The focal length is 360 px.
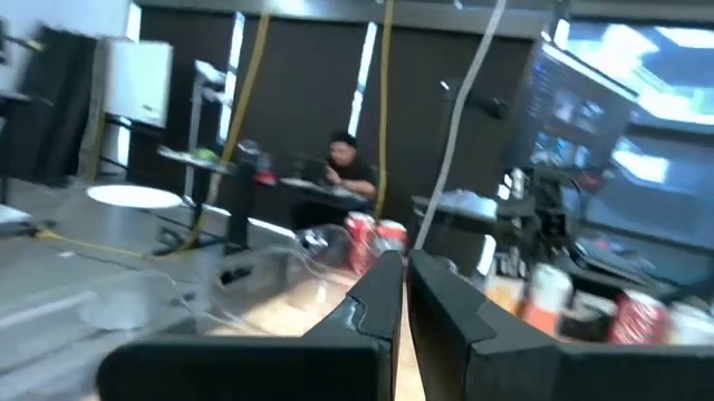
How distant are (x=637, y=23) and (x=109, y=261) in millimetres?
4108

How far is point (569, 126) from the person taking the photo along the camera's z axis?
113.8cm

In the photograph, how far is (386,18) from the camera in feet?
10.15

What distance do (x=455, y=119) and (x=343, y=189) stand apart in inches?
56.58

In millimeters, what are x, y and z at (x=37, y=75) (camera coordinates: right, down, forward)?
(-3369, -1344, 3731)

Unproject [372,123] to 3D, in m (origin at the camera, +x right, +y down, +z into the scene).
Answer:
(0.105, -0.729, 3.258)

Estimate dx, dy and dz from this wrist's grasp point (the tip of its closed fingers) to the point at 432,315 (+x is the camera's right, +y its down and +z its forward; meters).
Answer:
(0.004, 0.004, -0.036)

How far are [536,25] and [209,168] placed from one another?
2.60 m

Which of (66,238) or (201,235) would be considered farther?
(201,235)

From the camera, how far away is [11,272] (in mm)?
2085

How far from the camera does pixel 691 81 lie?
2520 millimetres

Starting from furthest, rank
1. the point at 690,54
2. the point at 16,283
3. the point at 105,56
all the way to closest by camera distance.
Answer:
the point at 105,56 > the point at 690,54 > the point at 16,283

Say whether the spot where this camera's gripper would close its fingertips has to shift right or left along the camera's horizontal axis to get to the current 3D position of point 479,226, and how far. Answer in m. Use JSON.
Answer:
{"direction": "right", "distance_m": 0.353}

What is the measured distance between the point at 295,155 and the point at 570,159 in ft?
6.09

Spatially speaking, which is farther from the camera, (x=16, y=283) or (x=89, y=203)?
(x=89, y=203)

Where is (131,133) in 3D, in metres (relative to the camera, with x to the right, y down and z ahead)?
(-2.726, -0.842, 4.257)

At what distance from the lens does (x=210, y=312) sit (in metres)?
0.46

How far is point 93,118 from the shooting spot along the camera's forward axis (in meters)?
4.08

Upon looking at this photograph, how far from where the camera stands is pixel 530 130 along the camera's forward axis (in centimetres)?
105.2

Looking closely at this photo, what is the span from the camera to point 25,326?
33.3 cm

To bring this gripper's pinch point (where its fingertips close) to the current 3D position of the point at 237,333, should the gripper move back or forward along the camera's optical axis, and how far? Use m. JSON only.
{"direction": "forward", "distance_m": 0.359}

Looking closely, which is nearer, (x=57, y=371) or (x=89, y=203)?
(x=57, y=371)

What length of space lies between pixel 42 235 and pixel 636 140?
4.48 meters

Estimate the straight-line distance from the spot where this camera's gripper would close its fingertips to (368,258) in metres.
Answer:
0.67

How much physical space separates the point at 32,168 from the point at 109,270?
2.44 meters

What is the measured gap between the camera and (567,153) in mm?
1161

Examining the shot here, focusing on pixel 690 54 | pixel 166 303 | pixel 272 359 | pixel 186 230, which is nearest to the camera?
pixel 272 359
